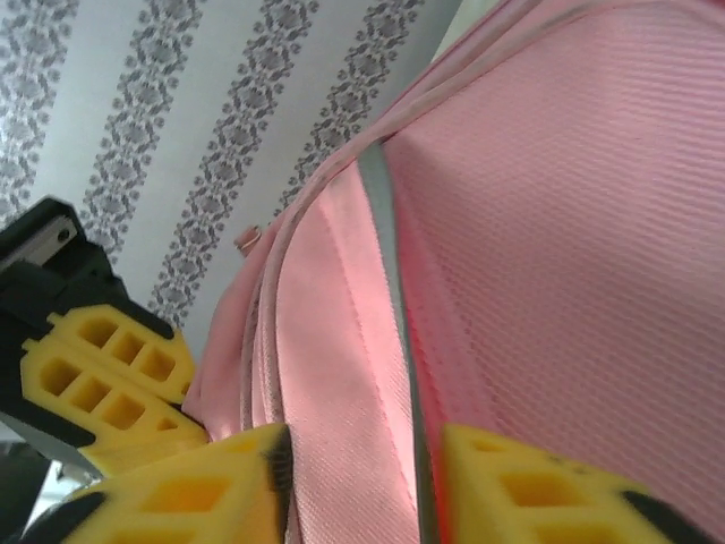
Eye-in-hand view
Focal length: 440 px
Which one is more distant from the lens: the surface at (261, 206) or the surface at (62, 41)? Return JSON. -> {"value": "surface at (261, 206)"}
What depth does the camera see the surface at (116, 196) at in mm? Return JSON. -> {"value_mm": 678}
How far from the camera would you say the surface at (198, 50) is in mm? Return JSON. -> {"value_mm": 620}
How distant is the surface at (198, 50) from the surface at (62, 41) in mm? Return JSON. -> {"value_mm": 169}
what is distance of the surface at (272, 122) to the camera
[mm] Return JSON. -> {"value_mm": 685}
